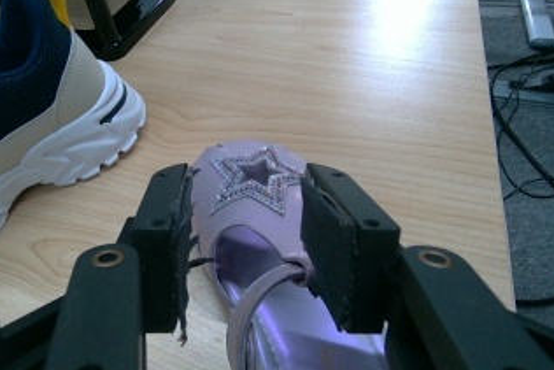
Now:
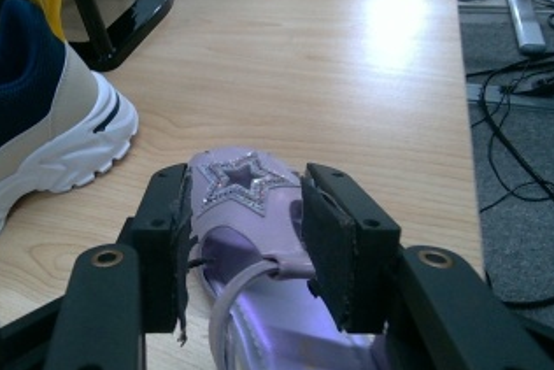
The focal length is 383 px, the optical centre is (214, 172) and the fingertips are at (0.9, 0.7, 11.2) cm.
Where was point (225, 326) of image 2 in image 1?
[246, 335]
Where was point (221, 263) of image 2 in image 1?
[235, 264]
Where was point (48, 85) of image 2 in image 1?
[52, 73]
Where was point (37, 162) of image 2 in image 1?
[41, 154]
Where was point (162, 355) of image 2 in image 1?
[172, 359]
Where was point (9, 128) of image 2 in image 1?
[11, 119]
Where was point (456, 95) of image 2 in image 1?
[477, 88]
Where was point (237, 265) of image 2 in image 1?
[253, 266]
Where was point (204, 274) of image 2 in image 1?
[217, 275]
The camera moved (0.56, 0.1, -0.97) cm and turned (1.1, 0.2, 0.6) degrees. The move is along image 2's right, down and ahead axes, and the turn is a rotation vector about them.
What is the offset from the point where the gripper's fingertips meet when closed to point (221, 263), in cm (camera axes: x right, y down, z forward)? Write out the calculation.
Same point in image 1: (235, 264)
Lens distortion: small
With the camera's turn undone = (235, 264) rotated by (-1.1, -0.2, -0.6) degrees = (235, 272)
Disparity in x = 235 − 221 = 14 px
Pixels from centre = 235 − 214 = 21 px
Depth = (focal length × move right − pixels from centre × move ahead) / disparity = (383 × 0.56 − 21 × (-0.97)) / 14 = (214.48 − (-20.37)) / 14 = 234.85 / 14 = 16.8 cm
Right of the camera = (x − centre x) × depth / focal length = (221 − 214) × 16.8 / 383 = 0.3 cm
Down from the camera = (y − centre y) × depth / focal length = (263 − 172) × 16.8 / 383 = 4.0 cm
From the fingertips = (right, down, depth) − fingertips = (0.3, 4.0, 16.8) − (0.9, 0.7, 11.2) = (-0.6, 3.3, 5.6) cm
If I closed now, would that point be between the fingertips? no
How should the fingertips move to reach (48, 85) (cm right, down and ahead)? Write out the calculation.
Same point in image 1: (52, 73)
Lens distortion: small
With the camera's turn undone = (52, 73) rotated by (-1.1, -0.2, -0.6) degrees = (50, 82)
Disparity in y = 82 − 85 = -3 px, too small to triangulate
Estimated depth ≈ 21.3 cm
Right of the camera = (x − centre x) × depth / focal length = (48 − 214) × 21.3 / 383 = -9.2 cm
Down from the camera = (y − centre y) × depth / focal length = (85 − 172) × 21.3 / 383 = -4.8 cm
From the fingertips = (right, down, depth) − fingertips = (-9.2, -4.8, 21.3) − (0.9, 0.7, 11.2) = (-10.1, -5.5, 10.1) cm
If I closed now, would that point be between the fingertips? no
